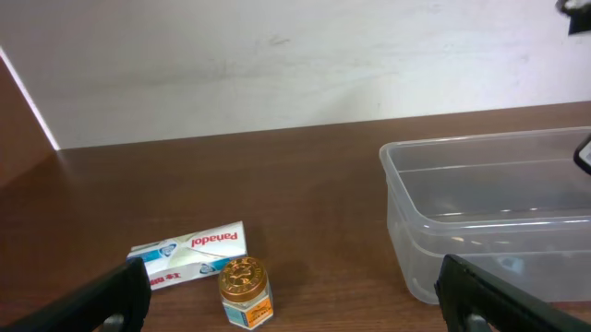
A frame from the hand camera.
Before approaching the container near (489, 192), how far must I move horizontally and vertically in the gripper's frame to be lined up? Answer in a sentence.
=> It's 21.1 cm right and 9.6 cm down in the gripper's frame.
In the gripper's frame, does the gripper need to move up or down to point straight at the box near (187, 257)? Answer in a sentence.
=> For pointing at the box near (187, 257), the required vertical shift in the gripper frame is down.
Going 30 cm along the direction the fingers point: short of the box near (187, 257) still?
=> no
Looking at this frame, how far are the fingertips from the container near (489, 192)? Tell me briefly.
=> About 31.2 cm from the container near (489, 192).
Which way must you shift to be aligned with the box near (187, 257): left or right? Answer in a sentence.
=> For the box near (187, 257), it's left.
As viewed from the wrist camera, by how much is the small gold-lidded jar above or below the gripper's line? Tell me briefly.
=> Estimate: 11.6 cm down.
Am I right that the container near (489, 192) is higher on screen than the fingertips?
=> Yes.
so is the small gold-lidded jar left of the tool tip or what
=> yes
